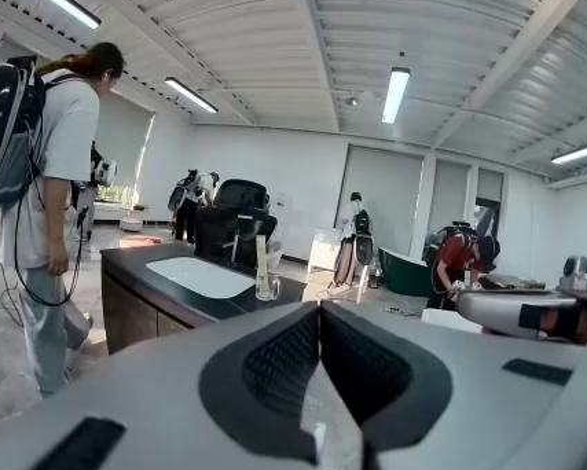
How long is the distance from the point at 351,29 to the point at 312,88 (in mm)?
1136

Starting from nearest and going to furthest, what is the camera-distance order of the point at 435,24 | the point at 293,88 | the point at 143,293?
1. the point at 143,293
2. the point at 435,24
3. the point at 293,88

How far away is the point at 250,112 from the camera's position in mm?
3827

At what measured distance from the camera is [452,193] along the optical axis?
3.374 m

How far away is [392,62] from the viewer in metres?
1.627

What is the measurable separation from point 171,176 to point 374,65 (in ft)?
16.004

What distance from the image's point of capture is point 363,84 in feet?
7.176

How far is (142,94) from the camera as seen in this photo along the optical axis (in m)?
3.081

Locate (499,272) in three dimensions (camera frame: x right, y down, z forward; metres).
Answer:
(4.158, 0.968, 3.097)

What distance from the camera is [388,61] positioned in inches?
64.24

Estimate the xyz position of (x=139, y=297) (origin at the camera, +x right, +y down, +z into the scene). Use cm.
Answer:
(-54.6, 23.5, 66.6)

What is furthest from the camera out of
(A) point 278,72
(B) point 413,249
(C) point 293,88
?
(B) point 413,249

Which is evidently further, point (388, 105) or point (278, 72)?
point (278, 72)

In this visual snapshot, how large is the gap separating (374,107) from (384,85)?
61.4 cm

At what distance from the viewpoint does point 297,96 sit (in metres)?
2.917

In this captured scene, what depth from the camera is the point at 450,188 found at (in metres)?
3.380

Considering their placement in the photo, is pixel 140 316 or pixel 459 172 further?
pixel 459 172

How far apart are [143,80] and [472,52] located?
5.138 m

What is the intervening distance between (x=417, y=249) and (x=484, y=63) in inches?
130.92

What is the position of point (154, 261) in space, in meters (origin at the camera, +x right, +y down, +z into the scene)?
(-0.612, 0.132, 0.857)

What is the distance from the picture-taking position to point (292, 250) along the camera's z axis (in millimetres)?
4278

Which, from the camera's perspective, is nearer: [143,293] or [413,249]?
[143,293]

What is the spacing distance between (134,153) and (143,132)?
48.2 centimetres
